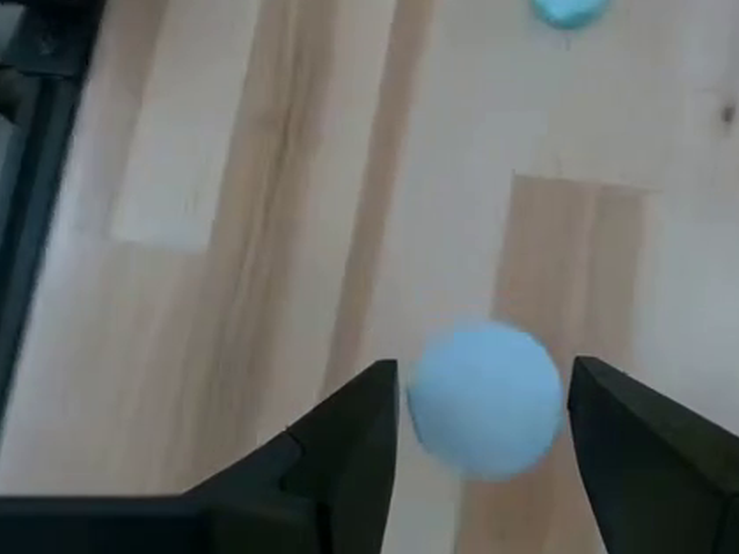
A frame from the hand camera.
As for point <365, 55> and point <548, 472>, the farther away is point <365, 55>.
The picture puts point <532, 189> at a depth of 0.159 m.
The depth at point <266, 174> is 0.179 m.
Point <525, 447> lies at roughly 0.086 m from the camera.
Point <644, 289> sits 0.148 m from the camera.
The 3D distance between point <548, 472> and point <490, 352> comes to 0.076 m.
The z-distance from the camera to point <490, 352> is 0.090 m.
